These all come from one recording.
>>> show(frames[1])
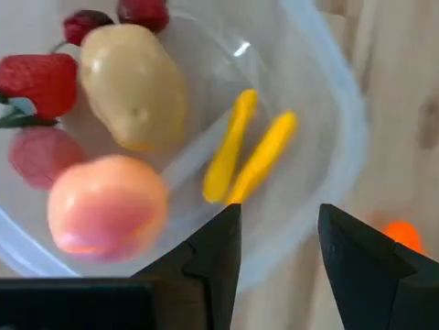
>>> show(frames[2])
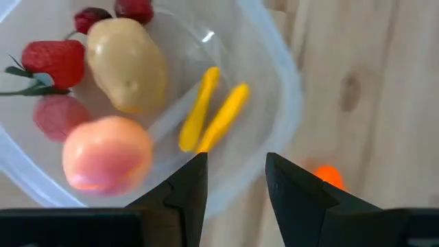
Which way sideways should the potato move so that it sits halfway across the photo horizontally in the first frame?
right

